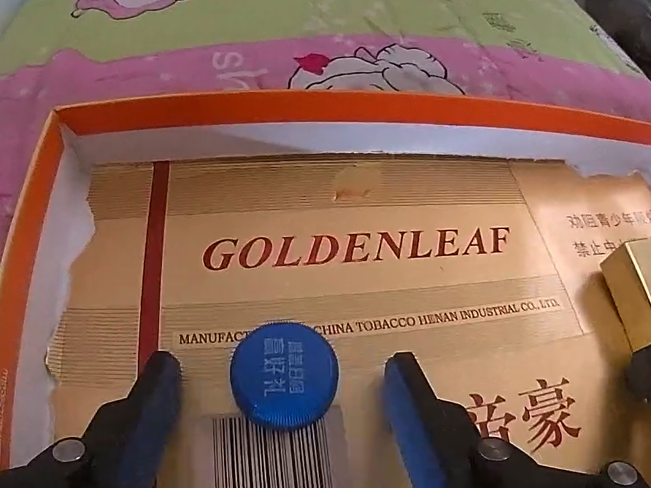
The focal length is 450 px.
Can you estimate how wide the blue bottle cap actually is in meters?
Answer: I'd put it at 0.03 m.
